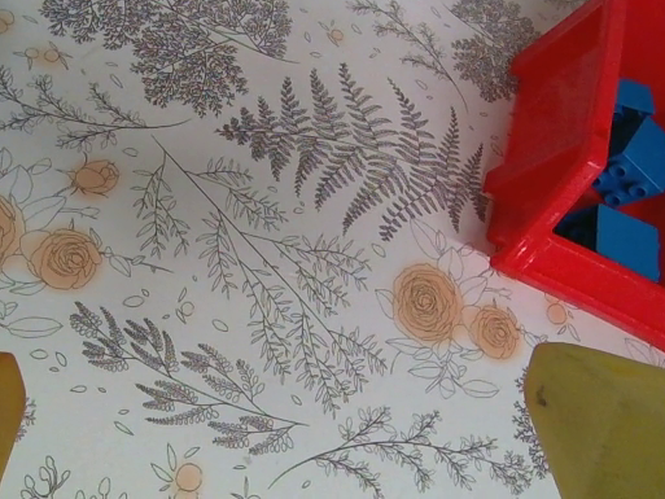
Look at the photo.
Looking at a transparency of this image from its reverse side, is the hard plastic blue block at (638, 171) to the left or right?
Left
If the photo were rotated a quarter turn counterclockwise, would the blue lego at (603, 230) end up nearer the top or bottom?
Top
Is 'go left' good advice for getting the gripper to the blue lego at (603, 230), judging by the camera view?
No
